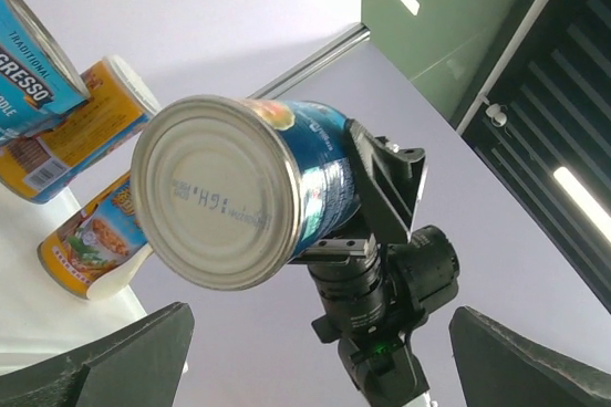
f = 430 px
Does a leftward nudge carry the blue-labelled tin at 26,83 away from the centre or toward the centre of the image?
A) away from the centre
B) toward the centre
A)
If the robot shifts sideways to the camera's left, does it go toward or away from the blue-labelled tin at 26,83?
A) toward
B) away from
A)
